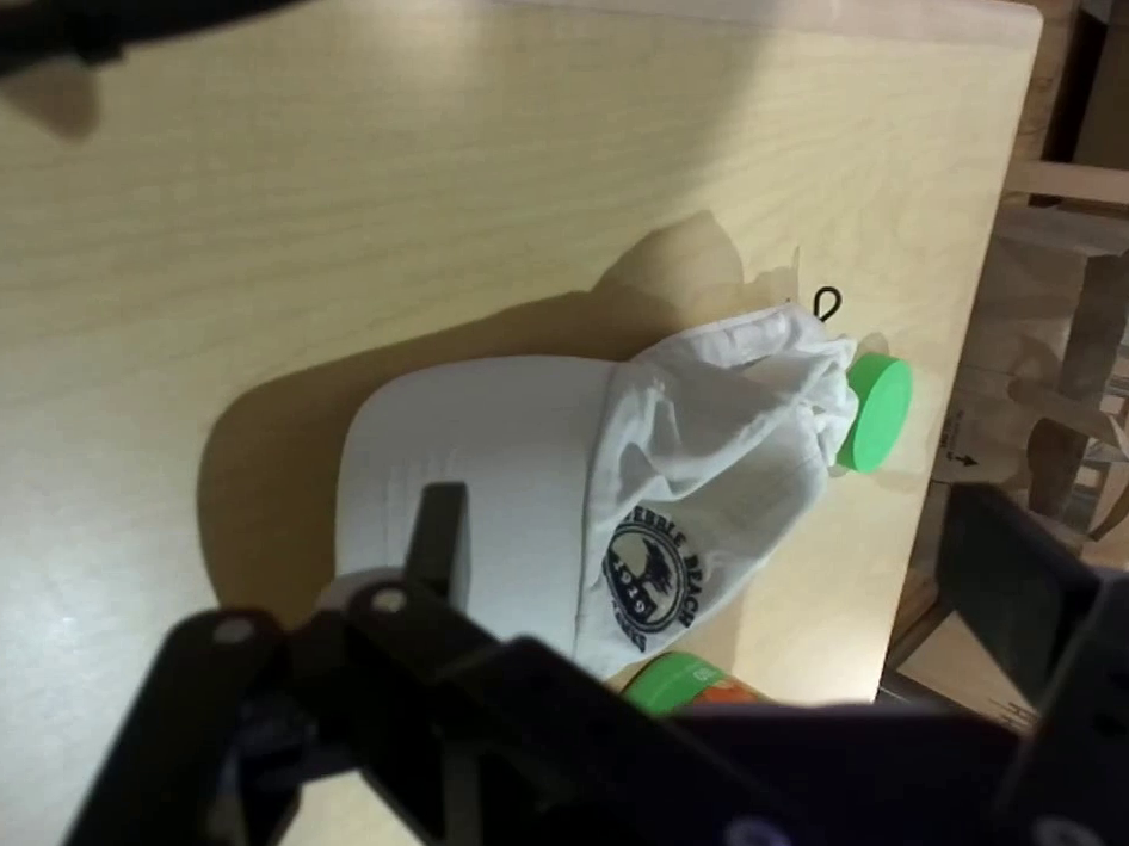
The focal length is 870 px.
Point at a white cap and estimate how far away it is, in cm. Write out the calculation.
Position in the image: (639, 467)
Opposite edges: (577, 358), (631, 662)
Size in pixels = √((631 - 577)² + (662 - 358)²) = 309 px
Physical size ≈ 10.0 cm
Distance = focal length × physical size / size in pixels = 870 × 10.0 / 309 = 28.2 cm
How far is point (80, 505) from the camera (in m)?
0.200
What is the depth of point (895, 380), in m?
0.497
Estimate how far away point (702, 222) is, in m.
0.342
